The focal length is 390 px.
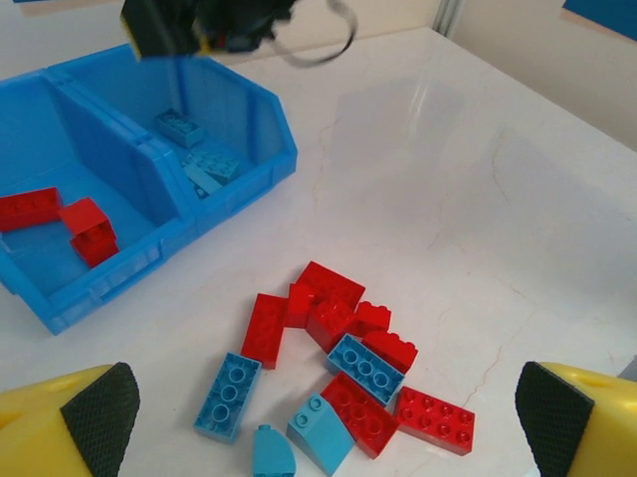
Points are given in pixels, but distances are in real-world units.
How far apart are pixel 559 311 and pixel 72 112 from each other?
57.0cm

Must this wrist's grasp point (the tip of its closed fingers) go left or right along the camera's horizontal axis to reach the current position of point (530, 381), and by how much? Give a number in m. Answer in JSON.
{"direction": "right", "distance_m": 0.046}

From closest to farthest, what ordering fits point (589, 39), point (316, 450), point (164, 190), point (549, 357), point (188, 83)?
point (316, 450), point (164, 190), point (549, 357), point (188, 83), point (589, 39)

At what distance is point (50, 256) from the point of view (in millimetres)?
395

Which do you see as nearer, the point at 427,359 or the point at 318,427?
the point at 318,427

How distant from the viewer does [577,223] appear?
524 mm

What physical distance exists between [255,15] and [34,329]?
1.089 ft

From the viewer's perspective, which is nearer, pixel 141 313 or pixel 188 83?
pixel 141 313

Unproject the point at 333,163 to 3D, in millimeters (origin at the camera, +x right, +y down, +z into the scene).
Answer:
(21, -104, 546)

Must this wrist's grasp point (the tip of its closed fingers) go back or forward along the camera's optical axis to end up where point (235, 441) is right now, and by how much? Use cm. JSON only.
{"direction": "forward", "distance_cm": 21.6}

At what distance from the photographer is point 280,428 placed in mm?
320

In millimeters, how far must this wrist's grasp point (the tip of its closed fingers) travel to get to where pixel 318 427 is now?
224

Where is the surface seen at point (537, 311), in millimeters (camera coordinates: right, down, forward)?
(239, 80, 424)

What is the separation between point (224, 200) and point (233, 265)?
0.230 feet

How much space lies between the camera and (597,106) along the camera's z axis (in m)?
0.726

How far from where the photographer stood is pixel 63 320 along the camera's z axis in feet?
1.049

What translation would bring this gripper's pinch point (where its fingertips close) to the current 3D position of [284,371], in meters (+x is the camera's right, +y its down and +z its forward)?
(-0.033, 0.085, 0.257)

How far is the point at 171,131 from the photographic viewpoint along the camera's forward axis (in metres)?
0.521

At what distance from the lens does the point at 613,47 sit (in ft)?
2.218

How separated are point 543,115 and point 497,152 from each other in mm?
180

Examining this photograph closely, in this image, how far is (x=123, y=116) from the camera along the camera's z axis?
382mm

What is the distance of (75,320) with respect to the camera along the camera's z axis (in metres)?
0.331

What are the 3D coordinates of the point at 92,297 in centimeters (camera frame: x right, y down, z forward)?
(-19.4, 5.1, 33.1)

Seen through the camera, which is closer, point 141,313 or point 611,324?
point 141,313

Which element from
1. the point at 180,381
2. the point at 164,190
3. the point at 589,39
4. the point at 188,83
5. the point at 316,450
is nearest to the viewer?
the point at 316,450

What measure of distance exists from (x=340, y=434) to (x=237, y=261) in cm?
20.4

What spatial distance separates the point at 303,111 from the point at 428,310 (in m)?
0.375
